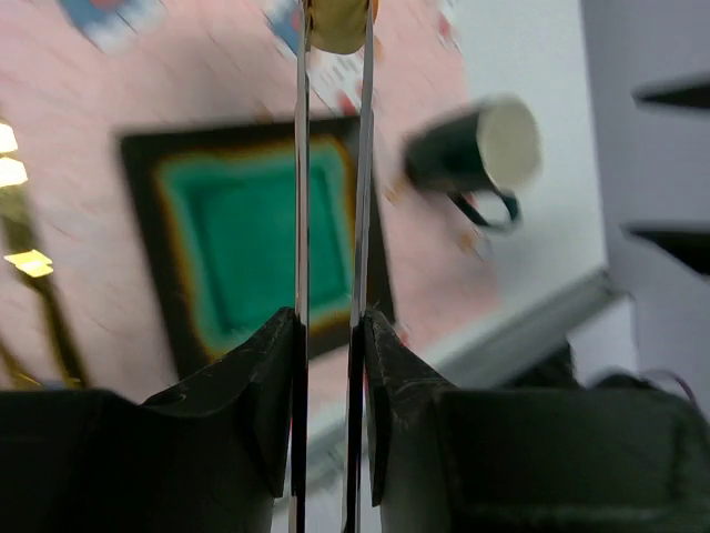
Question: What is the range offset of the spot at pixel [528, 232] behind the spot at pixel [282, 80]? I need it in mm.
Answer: 207 mm

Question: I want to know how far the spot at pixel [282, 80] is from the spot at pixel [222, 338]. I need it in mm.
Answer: 220 mm

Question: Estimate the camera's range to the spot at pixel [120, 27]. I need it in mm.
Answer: 301 mm

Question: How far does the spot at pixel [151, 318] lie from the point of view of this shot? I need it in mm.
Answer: 326 mm

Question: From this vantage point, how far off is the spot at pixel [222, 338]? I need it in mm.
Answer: 346 mm

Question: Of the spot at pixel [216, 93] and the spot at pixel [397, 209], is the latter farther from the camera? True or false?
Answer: true

